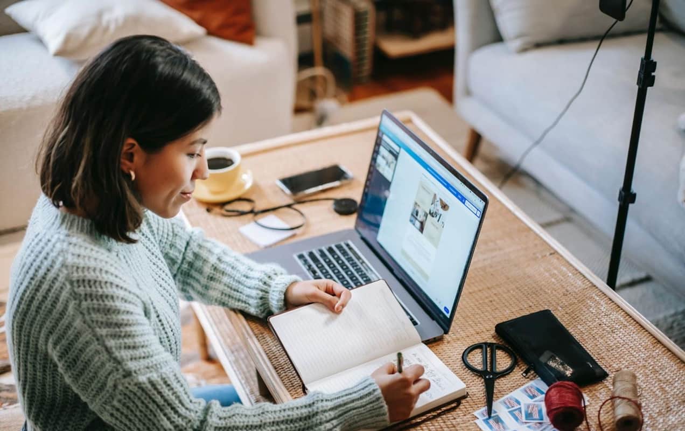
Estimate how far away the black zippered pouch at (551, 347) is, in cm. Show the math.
Opposite edges: (495, 327), (608, 374)
True size across the view ~ 17.5 cm
Size in the image = sqrt((608 - 495)**2 + (374 - 327)**2) = 122 px
Focal length ~ 650 px
Depth = focal length * true size / size in the image = 650 * 17.5 / 122 = 93.2 cm
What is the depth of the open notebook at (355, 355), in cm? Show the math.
Opposite edges: (352, 289), (422, 413)
True size across the view ~ 20.5 cm
Size in the image = sqrt((422 - 352)**2 + (413 - 289)**2) = 142 px
Depth = focal length * true size / size in the image = 650 * 20.5 / 142 = 93.8 cm
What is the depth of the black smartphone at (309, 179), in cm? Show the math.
Opposite edges: (281, 189), (349, 172)
True size across the view ~ 14.8 cm
Size in the image = sqrt((349 - 281)**2 + (189 - 172)**2) = 70 px
Depth = focal length * true size / size in the image = 650 * 14.8 / 70 = 137.4 cm
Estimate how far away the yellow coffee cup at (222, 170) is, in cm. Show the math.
Opposite edges: (222, 147), (222, 193)
True size across the view ~ 9.4 cm
Size in the image = 193 - 147 = 46 px
Depth = focal length * true size / size in the image = 650 * 9.4 / 46 = 132.8 cm
